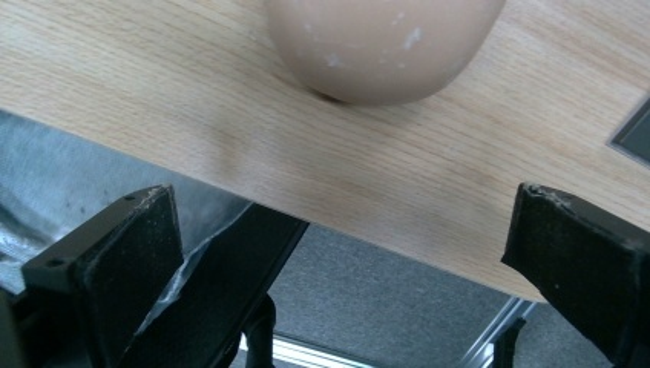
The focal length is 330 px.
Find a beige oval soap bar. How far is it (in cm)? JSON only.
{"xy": [384, 46], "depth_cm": 7.2}
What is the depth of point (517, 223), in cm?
8.5
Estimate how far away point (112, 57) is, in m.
0.098
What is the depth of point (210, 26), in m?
0.094
